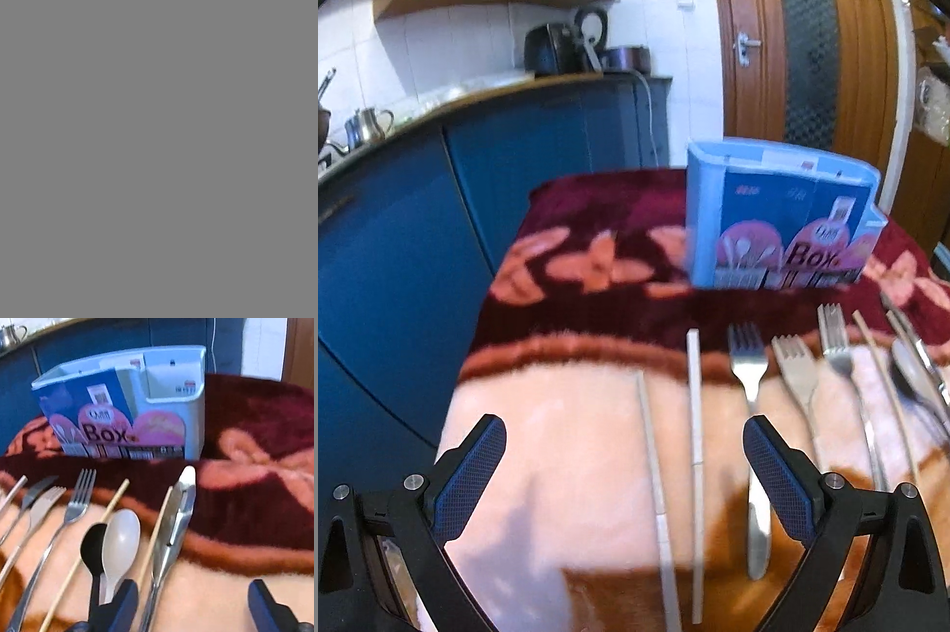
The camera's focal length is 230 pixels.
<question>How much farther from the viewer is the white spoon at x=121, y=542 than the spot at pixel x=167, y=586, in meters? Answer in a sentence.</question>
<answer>Compared with the spot at pixel x=167, y=586, the white spoon at x=121, y=542 is farther from the lens by 0.027m.</answer>
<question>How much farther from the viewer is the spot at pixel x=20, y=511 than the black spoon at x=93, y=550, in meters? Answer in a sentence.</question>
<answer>Compared with the black spoon at x=93, y=550, the spot at pixel x=20, y=511 is farther from the lens by 0.066m.</answer>
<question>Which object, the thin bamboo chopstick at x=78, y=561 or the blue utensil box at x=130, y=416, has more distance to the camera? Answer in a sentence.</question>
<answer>Of the thin bamboo chopstick at x=78, y=561 and the blue utensil box at x=130, y=416, the one sitting further away is the blue utensil box.</answer>
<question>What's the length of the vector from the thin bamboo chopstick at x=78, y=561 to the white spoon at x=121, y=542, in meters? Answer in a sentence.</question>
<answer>The straight-line distance between the thin bamboo chopstick at x=78, y=561 and the white spoon at x=121, y=542 is 0.040m.</answer>
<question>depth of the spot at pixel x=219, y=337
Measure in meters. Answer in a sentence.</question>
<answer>From the viewpoint of this photo, the spot at pixel x=219, y=337 is 1.115m away.</answer>
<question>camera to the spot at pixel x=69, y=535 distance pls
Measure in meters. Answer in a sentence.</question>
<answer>The spot at pixel x=69, y=535 is at a depth of 0.189m.</answer>
